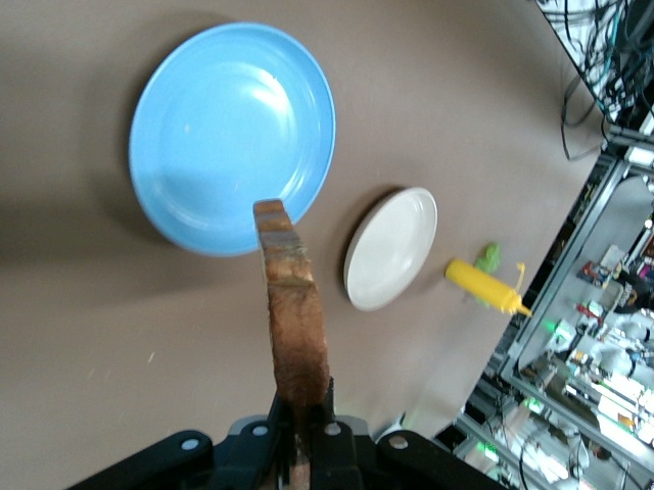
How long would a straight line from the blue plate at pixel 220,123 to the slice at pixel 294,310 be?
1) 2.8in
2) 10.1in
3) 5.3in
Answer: 2
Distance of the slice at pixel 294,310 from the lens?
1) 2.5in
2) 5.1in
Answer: 2
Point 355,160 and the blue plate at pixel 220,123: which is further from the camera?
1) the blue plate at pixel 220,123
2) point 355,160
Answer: 2
